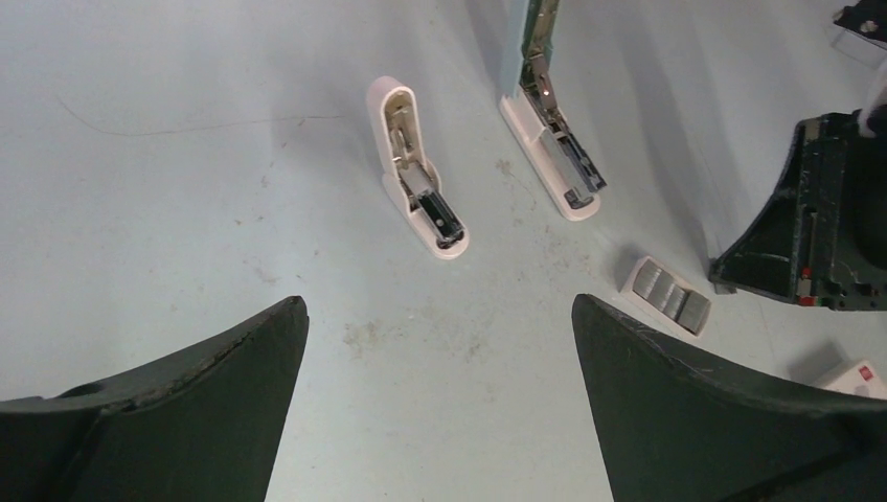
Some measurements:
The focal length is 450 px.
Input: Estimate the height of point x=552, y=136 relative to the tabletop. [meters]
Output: approximately 0.03 m
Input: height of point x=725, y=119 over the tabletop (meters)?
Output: approximately 0.00 m
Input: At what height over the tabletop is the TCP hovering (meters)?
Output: approximately 0.12 m
